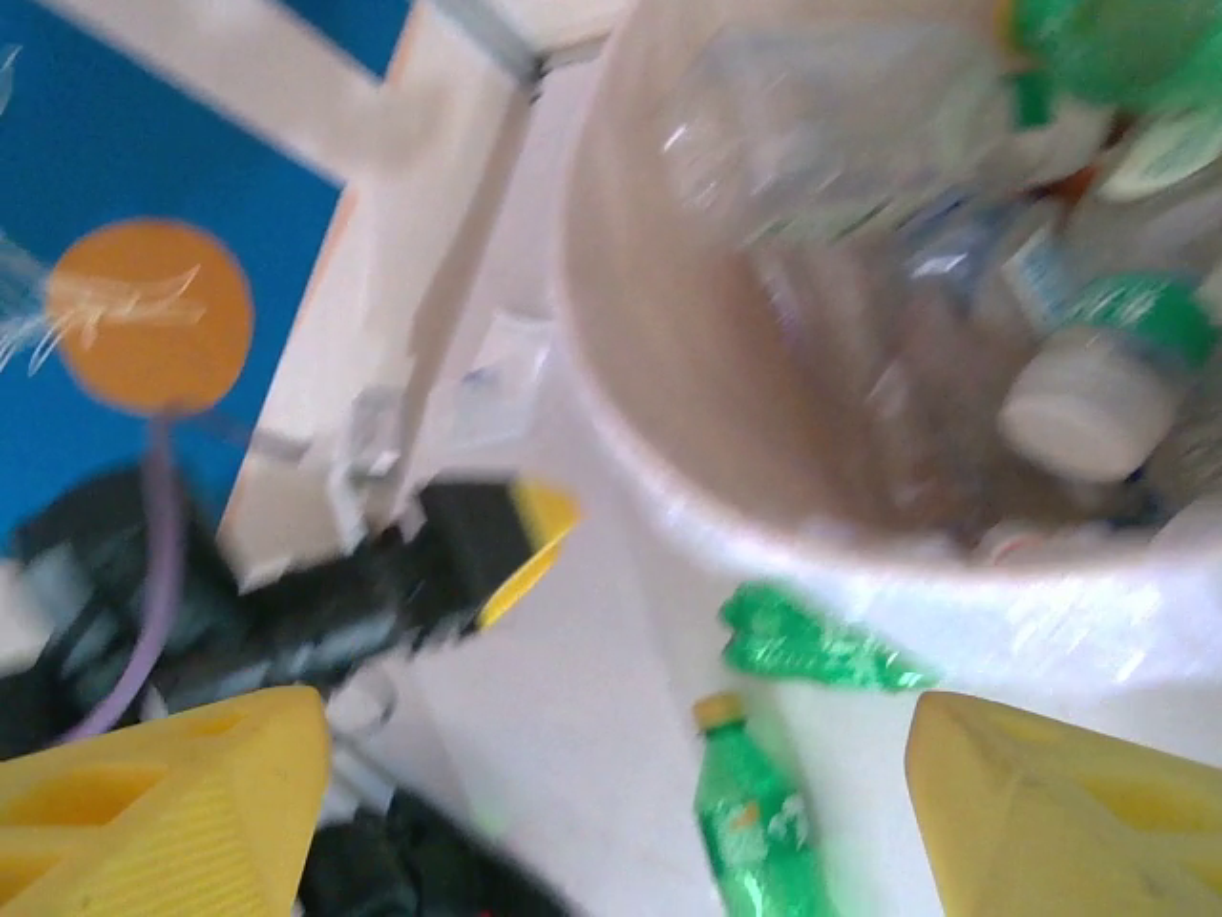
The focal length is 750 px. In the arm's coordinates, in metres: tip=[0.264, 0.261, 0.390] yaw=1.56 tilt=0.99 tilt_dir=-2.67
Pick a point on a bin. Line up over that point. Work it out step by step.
Bin: at (625, 295)
Going straight down, the gripper lands at: (1041, 740)
Error right in the image: about -0.071 m
Error up in the image: about 0.146 m
Image right, in the arm's axes = (cos(yaw), sin(yaw)) = (cos(1.56), sin(1.56)) = (0.011, 1.000)
Image up, in the arm's axes = (-sin(yaw), cos(yaw)) = (-1.000, 0.011)
Move = error right * image right + error up * image up = -0.071 * (0.011, 1.000) + 0.146 * (-1.000, 0.011) = (-0.147, -0.069) m
Goal = tip + move = (0.264, 0.261) + (-0.147, -0.069) = (0.117, 0.192) m
Length of the move = sqrt((-0.147)^2 + (-0.069)^2) = 0.162 m
Lined up before moving (within 0.02 m)? 0.162 >= 0.02, so no
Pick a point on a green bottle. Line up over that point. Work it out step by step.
Green bottle: at (749, 810)
Going straight down, the gripper lands at: (1041, 740)
Error right in the image: about -0.140 m
Error up in the image: about -0.036 m
Image right, in the arm's axes = (cos(yaw), sin(yaw)) = (cos(1.56), sin(1.56)) = (0.011, 1.000)
Image up, in the arm's axes = (-sin(yaw), cos(yaw)) = (-1.000, 0.011)
Move = error right * image right + error up * image up = -0.140 * (0.011, 1.000) + (-0.036) * (-1.000, 0.011) = (0.034, -0.140) m
Goal = tip + move = (0.264, 0.261) + (0.034, -0.140) = (0.298, 0.121) m
Length of the move = sqrt(0.034^2 + (-0.140)^2) = 0.144 m
Lined up before moving (within 0.02 m)? 0.144 >= 0.02, so no
